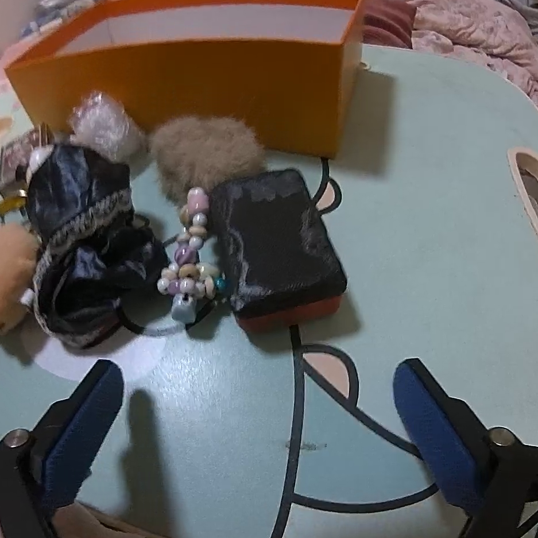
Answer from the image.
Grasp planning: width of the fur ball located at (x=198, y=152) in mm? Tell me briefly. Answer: It measures about 47 millimetres.
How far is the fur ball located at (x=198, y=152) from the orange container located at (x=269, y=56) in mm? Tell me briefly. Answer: About 54 millimetres.
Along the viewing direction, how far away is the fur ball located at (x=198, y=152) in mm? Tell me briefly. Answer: It's about 146 millimetres away.
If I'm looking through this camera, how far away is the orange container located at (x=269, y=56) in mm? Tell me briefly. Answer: The orange container located at (x=269, y=56) sits about 137 millimetres away.
